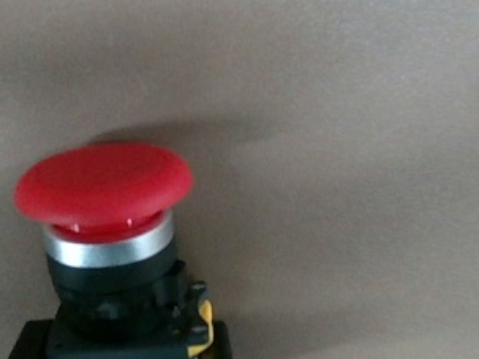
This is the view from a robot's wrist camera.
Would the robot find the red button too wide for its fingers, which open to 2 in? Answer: No
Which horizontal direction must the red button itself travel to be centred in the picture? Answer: right
